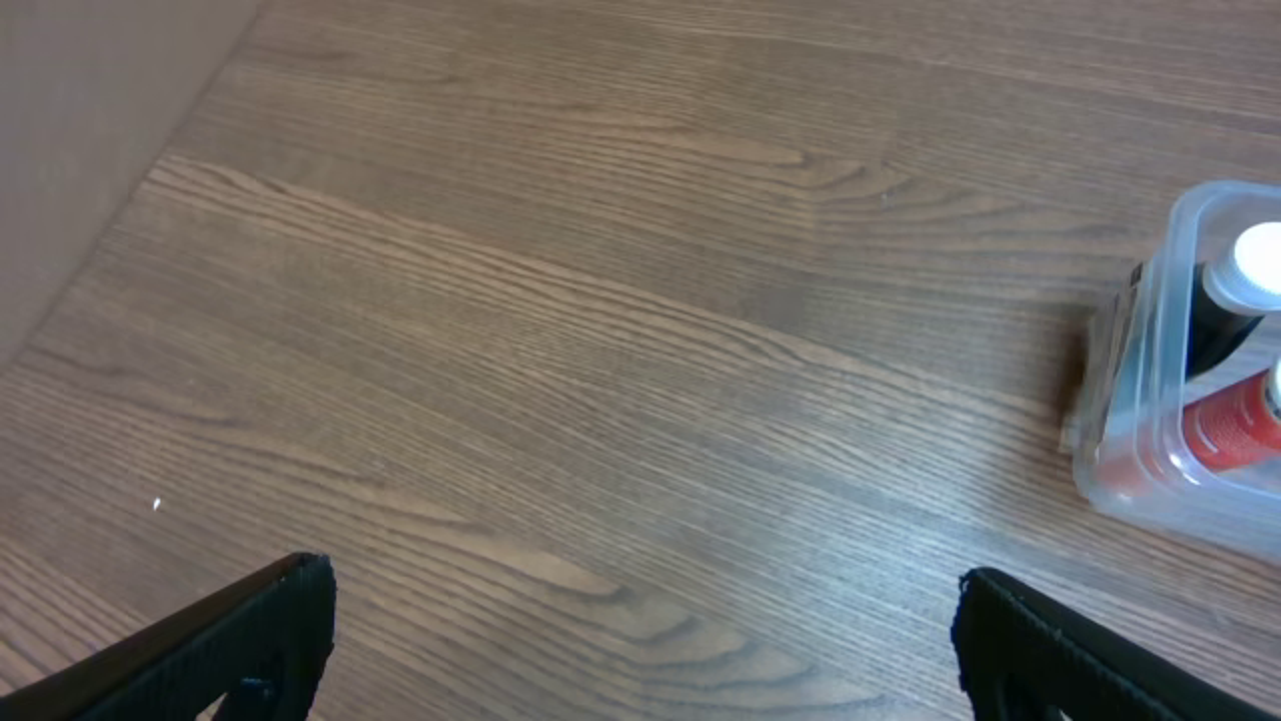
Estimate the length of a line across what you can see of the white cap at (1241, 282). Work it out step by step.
Physical size ≈ 2.9 cm
Endpoints: (1241, 235), (1241, 313)
Size in the image = 313 - 235 = 78 px
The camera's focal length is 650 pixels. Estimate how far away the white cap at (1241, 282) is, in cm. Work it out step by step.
Distance = focal length × physical size / size in the image = 650 × 2.9 / 78 = 24.2 cm
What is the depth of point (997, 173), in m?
0.384
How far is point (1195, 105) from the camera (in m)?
0.380
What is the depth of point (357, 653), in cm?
34.2
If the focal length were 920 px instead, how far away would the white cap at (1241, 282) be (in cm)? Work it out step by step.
Distance = focal length × physical size / size in the image = 920 × 2.9 / 78 = 34.2 cm
